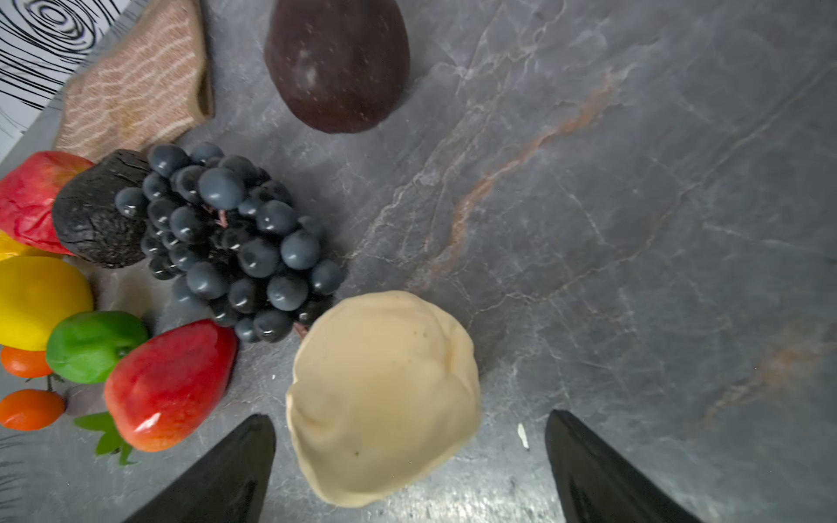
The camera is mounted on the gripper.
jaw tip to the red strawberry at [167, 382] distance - 0.156 m
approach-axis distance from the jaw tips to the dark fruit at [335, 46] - 0.067 m
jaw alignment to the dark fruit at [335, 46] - left 0.025 m; up 0.105 m
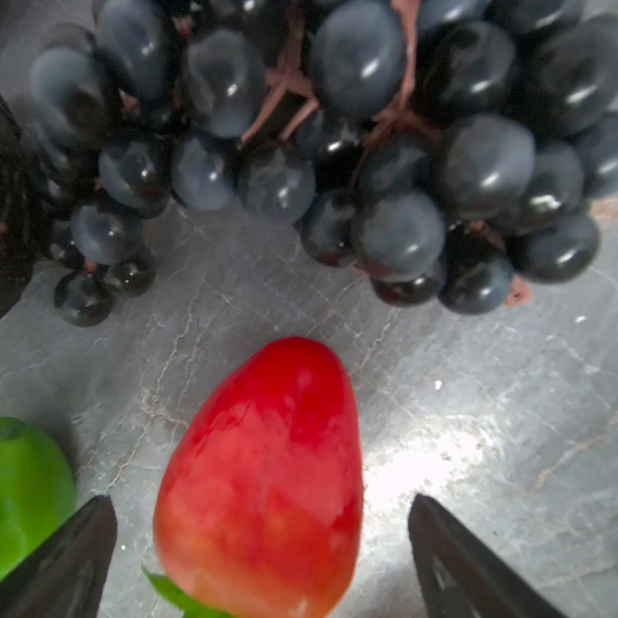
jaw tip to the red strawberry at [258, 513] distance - 0.014 m
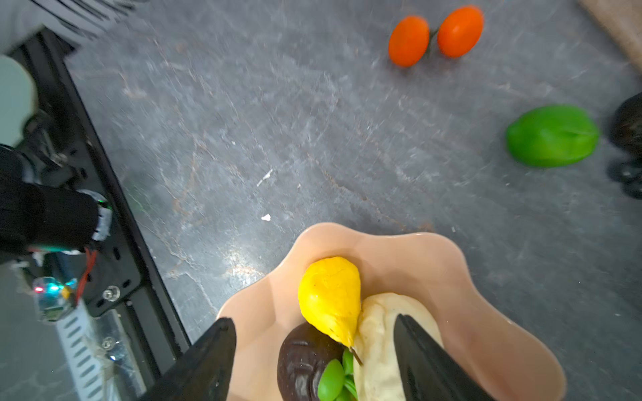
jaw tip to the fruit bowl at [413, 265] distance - 0.128 m
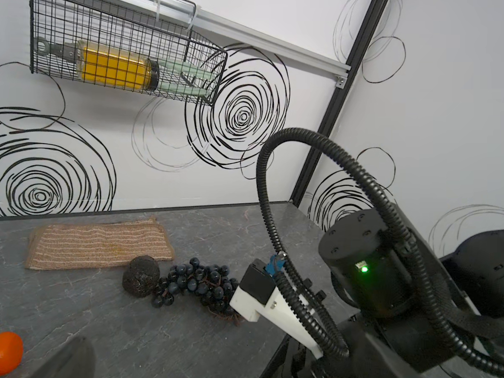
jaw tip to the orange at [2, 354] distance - 0.362 m
